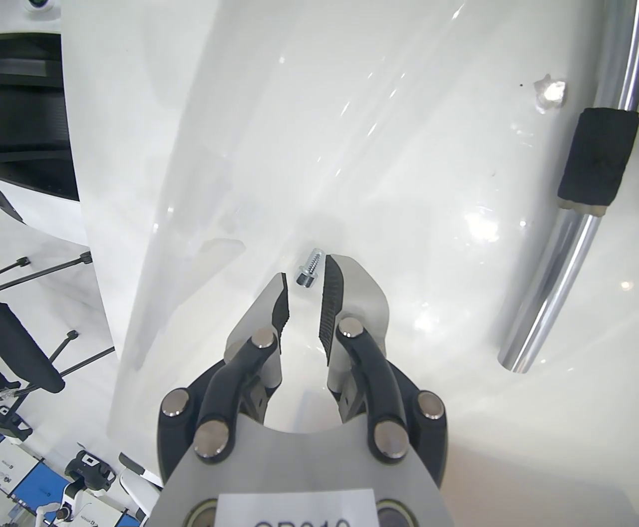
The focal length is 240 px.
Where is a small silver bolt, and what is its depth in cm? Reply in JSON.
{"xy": [306, 276], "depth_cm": 14.7}
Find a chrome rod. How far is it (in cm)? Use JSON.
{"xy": [544, 300], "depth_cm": 10.5}
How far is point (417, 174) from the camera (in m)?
0.110
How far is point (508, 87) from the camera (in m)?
0.088
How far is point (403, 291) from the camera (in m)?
0.139
